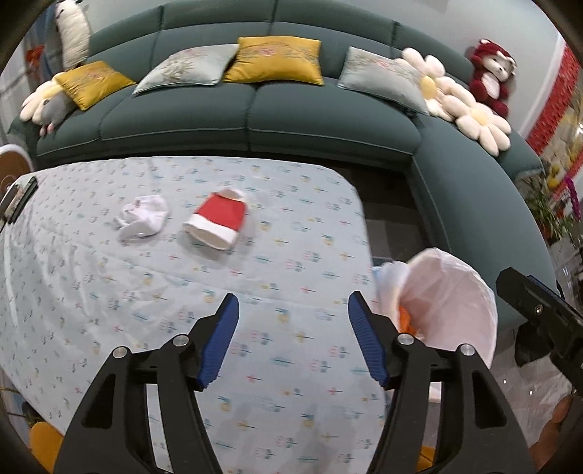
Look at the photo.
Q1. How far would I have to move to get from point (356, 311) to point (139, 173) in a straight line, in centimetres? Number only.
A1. 47.4

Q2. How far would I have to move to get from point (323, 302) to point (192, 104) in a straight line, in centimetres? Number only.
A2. 81.6

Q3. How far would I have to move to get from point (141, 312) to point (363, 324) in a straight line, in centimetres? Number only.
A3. 28.2

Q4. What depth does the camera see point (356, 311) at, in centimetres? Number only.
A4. 10.6

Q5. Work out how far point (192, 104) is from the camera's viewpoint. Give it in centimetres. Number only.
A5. 67.5

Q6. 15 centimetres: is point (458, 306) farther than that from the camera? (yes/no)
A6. yes

